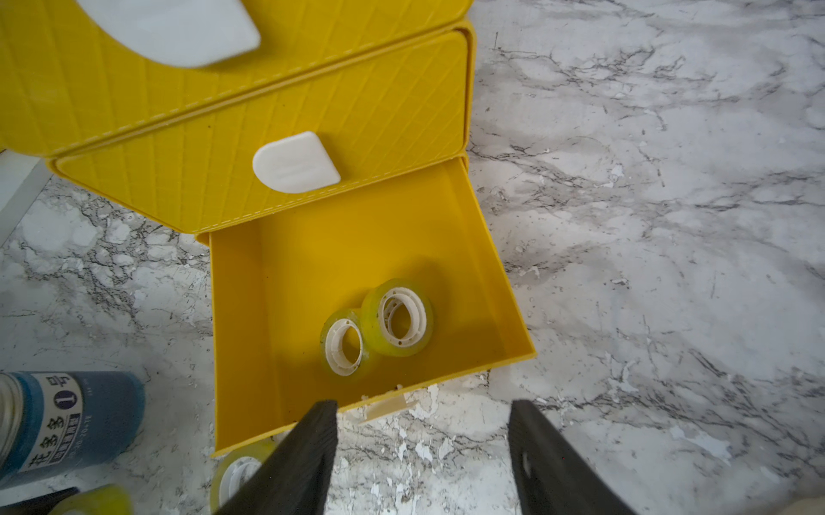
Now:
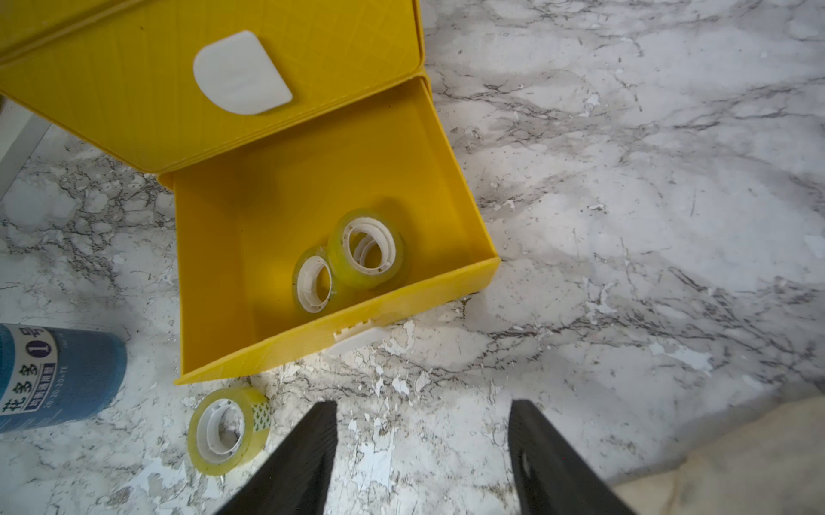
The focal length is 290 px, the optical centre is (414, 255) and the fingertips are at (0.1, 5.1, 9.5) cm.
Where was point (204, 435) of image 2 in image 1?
[226, 490]
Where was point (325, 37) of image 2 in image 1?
[378, 131]
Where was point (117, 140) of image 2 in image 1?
[165, 209]
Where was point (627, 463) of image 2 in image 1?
out of view
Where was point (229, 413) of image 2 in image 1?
[249, 468]
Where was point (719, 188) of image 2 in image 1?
[739, 272]
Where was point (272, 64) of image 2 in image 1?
[327, 155]
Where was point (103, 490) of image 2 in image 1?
out of view
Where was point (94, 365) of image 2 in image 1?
[116, 412]
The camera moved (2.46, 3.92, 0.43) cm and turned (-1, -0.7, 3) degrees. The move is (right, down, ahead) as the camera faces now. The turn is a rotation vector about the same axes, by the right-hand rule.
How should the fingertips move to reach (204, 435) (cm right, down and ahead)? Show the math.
Same point in image 1: (226, 490)
Lens distortion: small
With the camera's turn undone = (226, 490) rotated by (1, 0.7, -3) degrees = (246, 489)
Parallax in y = 489 − 435 = 54 px
Pixels from centre = 489 − 255 = 234 px
Depth = (focal length × move down − pixels from centre × move ahead) ÷ parallax = (290 × 3.92 − 234 × 0.43) ÷ 54 = (1136.8 − 100.62) ÷ 54 = 1036.18 ÷ 54 = 19.2 cm
Right of the camera ≈ -14.0 cm
Down from the camera ≈ 11.1 cm
Offset = (right, down, depth) − fingertips = (-14.0, 11.1, 19.2) − (0.1, 5.1, 9.5) = (-14.1, 6.0, 9.7) cm
Would the fingertips close on that exact spot? no
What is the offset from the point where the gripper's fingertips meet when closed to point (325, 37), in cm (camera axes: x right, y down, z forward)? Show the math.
Same point in image 1: (378, 131)
Lens distortion: small
With the camera's turn undone = (378, 131) rotated by (1, 0.7, -3) degrees = (375, 127)
Parallax in y = 127 − 37 = 90 px
Pixels from centre = 127 − 255 = -128 px
Depth = (focal length × move down − pixels from centre × move ahead) ÷ parallax = (290 × 3.92 − (-128) × 0.43) ÷ 90 = (1136.8 − (-55.04)) ÷ 90 = 1191.84 ÷ 90 = 13.2 cm
Right of the camera ≈ -4.1 cm
Down from the camera ≈ -9.3 cm
Offset = (right, down, depth) − fingertips = (-4.1, -9.3, 13.2) − (0.1, 5.1, 9.5) = (-4.2, -14.4, 3.7) cm
Would the fingertips close on that exact spot? no
